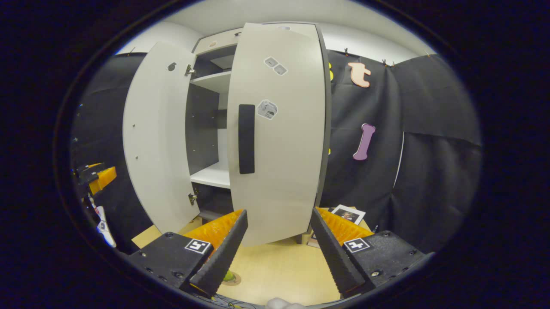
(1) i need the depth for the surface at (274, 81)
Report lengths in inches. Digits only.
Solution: 10.5
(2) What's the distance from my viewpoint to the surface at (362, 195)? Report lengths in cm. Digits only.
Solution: 87.3
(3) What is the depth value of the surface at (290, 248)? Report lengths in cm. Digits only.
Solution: 47.1
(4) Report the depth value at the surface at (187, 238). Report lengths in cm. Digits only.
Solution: 6.2
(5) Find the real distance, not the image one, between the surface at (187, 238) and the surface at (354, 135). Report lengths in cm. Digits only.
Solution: 97.8
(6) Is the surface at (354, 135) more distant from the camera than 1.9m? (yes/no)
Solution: no
